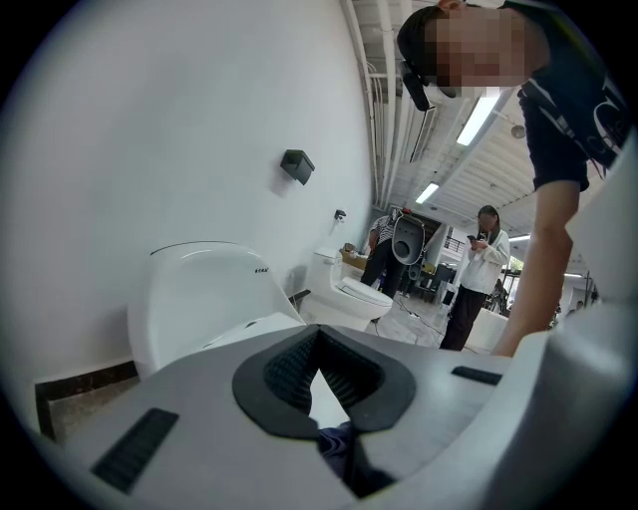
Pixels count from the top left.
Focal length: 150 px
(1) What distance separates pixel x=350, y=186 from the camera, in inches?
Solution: Roughly 73.2 inches from the viewpoint.
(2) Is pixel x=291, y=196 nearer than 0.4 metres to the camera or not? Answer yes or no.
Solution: No
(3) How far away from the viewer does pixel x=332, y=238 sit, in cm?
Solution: The depth is 193.4 centimetres.
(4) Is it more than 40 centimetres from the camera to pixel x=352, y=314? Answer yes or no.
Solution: Yes
